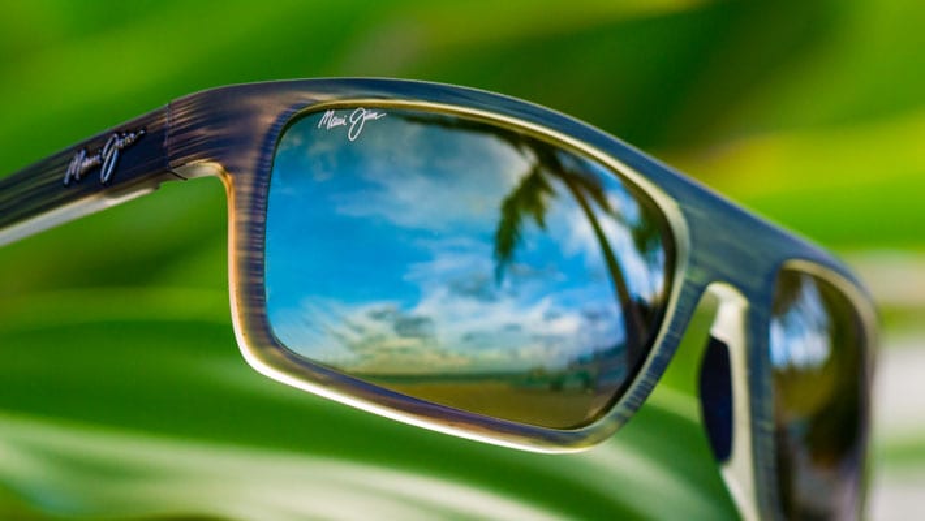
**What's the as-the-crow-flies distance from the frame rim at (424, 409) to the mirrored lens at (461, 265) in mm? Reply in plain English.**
20 millimetres

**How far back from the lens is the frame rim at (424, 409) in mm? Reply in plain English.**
Maybe 189 millimetres.

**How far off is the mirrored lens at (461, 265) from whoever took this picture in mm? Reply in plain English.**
That's 195 millimetres.

